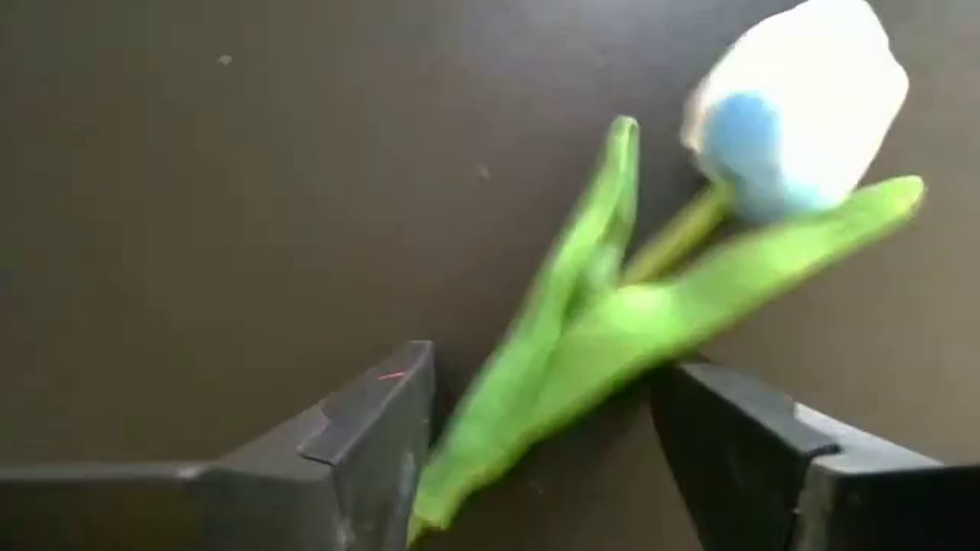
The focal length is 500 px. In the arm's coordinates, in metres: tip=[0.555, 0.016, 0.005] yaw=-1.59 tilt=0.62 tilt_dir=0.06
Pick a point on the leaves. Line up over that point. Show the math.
Leaves: pixel (506, 414)
Where the gripper would land: (548, 360)
Error right in the image ≈ -0.009 m
Error up in the image ≈ -0.011 m
Image right, in the arm's axes = (cos(yaw), sin(yaw)) = (cos(-1.59), sin(-1.59)) = (-0.019, -1.000)
Image up, in the arm's axes = (-sin(yaw), cos(yaw)) = (1.000, -0.019)
Move = error right × image right + error up × image up = -0.009 × (-0.019, -1.000) + (-0.011) × (1.000, -0.019) = (-0.011, 0.009) m
Target = tip + move = (0.555, 0.016) + (-0.011, 0.009) = (0.544, 0.025) m
Distance to move = √((-0.011)² + 0.009²) = 0.014 m
Lined up before moving (within 0.02 m)? 0.014 < 0.02, so yes
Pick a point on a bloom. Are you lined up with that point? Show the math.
Bloom: pixel (797, 107)
Where the gripper would land: (548, 360)
Error right in the image ≈ 0.044 m
Error up in the image ≈ 0.042 m
Image right, in the arm's axes = (cos(yaw), sin(yaw)) = (cos(-1.59), sin(-1.59)) = (-0.019, -1.000)
Image up, in the arm's axes = (-sin(yaw), cos(yaw)) = (1.000, -0.019)
Move = error right × image right + error up × image up = 0.044 × (-0.019, -1.000) + 0.042 × (1.000, -0.019) = (0.041, -0.045) m
Target = tip + move = (0.555, 0.016) + (0.041, -0.045) = (0.596, -0.029) m
Distance to move = √(0.041² + (-0.045)²) = 0.061 m
Lined up (within 0.02 m)? 0.061 ≥ 0.02, so no
